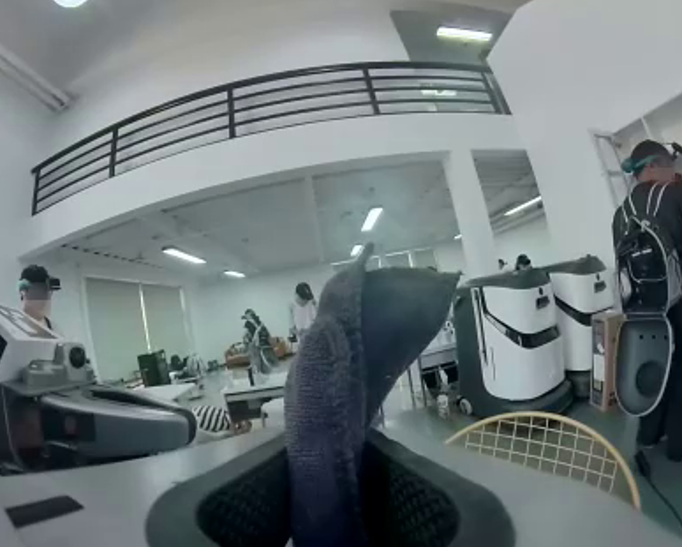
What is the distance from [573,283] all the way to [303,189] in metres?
2.938

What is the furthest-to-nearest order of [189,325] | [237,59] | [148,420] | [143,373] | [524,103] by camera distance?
[189,325] → [143,373] → [237,59] → [524,103] → [148,420]

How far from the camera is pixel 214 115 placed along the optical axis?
2566 mm

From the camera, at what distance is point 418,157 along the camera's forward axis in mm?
2537

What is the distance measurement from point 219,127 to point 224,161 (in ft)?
1.904

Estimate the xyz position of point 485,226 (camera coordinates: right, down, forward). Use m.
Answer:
(1.387, -0.466, 2.392)

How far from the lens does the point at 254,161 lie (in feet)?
7.719

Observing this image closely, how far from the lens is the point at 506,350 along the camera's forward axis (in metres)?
1.540

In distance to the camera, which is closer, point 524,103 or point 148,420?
point 148,420

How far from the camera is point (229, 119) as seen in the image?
255.5 centimetres

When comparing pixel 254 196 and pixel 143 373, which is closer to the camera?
pixel 254 196

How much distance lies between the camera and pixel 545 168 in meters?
2.244

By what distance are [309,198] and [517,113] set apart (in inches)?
106.10

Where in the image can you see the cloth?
(351, 403)

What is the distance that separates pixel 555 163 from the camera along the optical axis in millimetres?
2078

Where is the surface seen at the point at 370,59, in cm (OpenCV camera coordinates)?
(36.4, -257.9, 276.6)

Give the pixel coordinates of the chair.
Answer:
(547, 454)

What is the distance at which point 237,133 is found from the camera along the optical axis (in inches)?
101.46

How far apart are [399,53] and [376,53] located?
0.295 m
